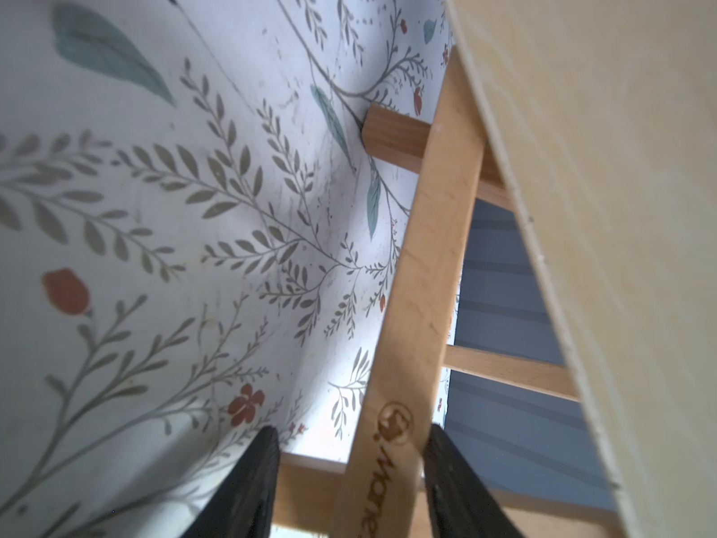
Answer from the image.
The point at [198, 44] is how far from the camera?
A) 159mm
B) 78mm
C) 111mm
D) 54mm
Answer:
B
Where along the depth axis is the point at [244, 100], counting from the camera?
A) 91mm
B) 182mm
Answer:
A
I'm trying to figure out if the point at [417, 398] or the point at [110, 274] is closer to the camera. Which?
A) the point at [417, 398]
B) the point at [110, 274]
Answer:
B
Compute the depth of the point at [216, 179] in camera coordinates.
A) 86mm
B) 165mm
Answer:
A
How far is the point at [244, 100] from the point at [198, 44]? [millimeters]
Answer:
17mm
